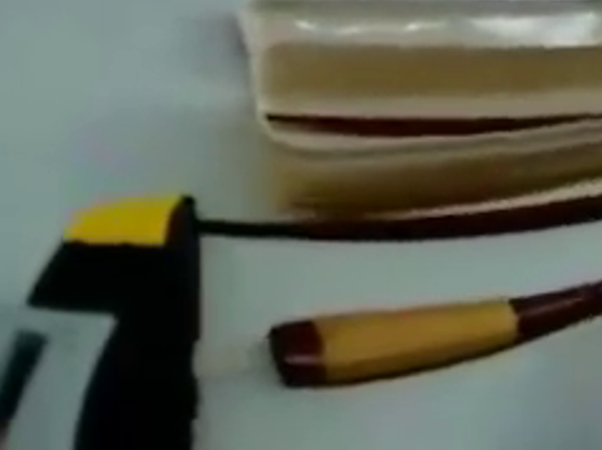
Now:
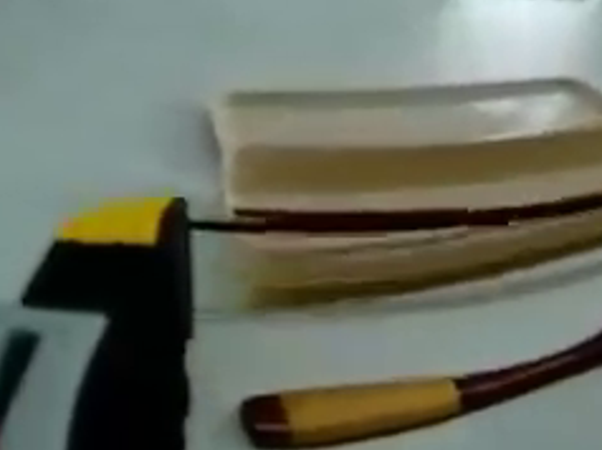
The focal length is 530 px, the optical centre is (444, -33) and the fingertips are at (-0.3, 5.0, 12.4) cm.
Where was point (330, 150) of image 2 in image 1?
[363, 53]
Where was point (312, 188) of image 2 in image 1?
[346, 92]
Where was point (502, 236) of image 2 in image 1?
[543, 146]
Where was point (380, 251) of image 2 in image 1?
[417, 155]
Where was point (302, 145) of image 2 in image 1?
[334, 48]
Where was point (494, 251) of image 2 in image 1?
[536, 161]
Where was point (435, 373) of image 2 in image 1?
[481, 293]
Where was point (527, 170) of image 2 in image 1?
[567, 83]
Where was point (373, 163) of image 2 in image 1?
[413, 65]
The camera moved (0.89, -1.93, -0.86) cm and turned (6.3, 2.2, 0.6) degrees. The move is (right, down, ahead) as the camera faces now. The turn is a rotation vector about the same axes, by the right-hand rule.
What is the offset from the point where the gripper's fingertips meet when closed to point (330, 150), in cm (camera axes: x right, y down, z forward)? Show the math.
Same point in image 1: (363, 53)
Lens distortion: too large to triangulate
Estimated depth ≈ 18.2 cm
Right of the camera ≈ -4.2 cm
Down from the camera ≈ 6.7 cm
Offset = (right, down, depth) - fingertips = (-4.2, 6.7, 18.2) - (-0.3, 5.0, 12.4) = (-3.9, 1.7, 5.8) cm
Between the fingers? no
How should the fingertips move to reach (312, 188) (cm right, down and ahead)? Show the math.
Same point in image 1: (346, 92)
Lens distortion: too large to triangulate
Estimated depth ≈ 17.9 cm
Right of the camera ≈ -4.9 cm
Down from the camera ≈ 8.2 cm
Offset = (right, down, depth) - fingertips = (-4.9, 8.2, 17.9) - (-0.3, 5.0, 12.4) = (-4.6, 3.2, 5.5) cm
Between the fingers? no
